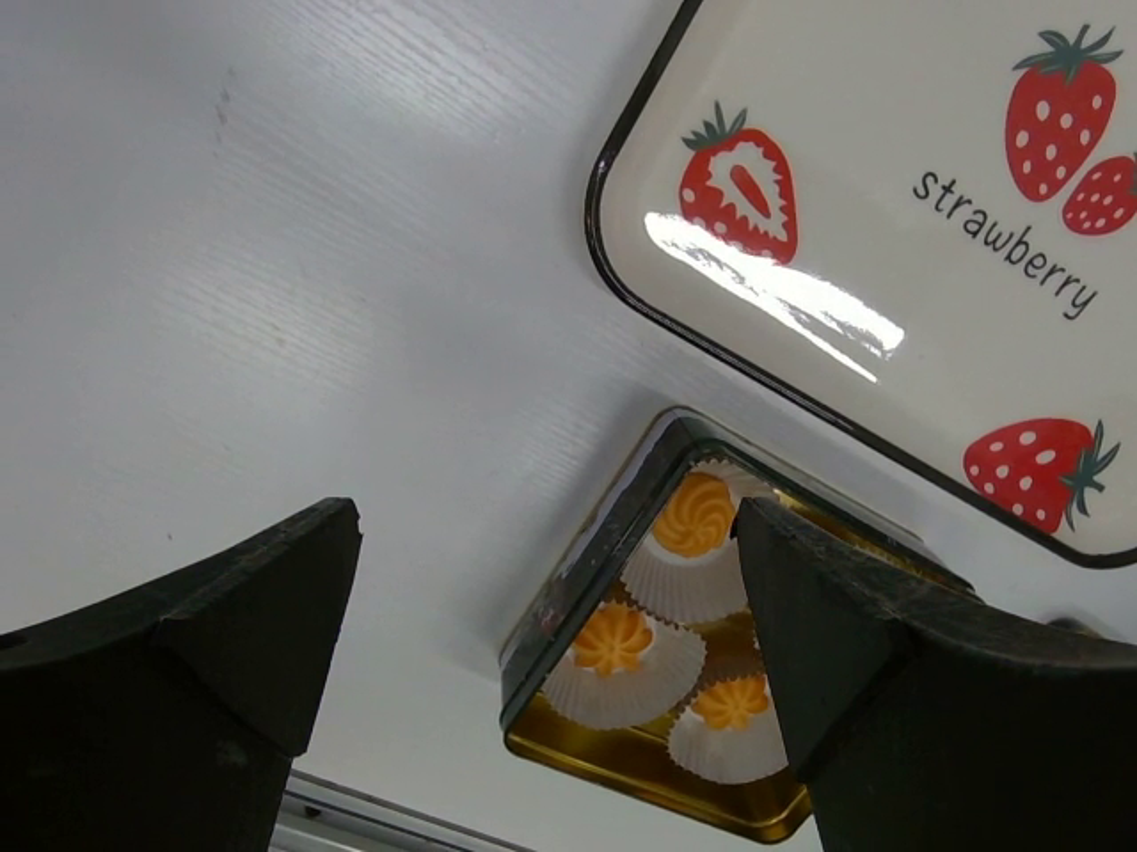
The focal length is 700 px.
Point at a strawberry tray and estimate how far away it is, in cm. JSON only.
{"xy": [874, 203], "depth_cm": 28.9}
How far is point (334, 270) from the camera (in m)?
0.281
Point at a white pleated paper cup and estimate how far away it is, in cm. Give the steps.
Location: (626, 700)
Endpoints: (555, 708), (704, 645)
Size in pixels = √((704 − 555)² + (708 − 645)²) = 162 px
Real size ≈ 7.8 cm
Distance = focal length × real size ÷ size in pixels = 700 × 7.8 ÷ 162 = 33.7 cm
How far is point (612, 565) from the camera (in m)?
0.289
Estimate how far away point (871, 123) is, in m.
0.277
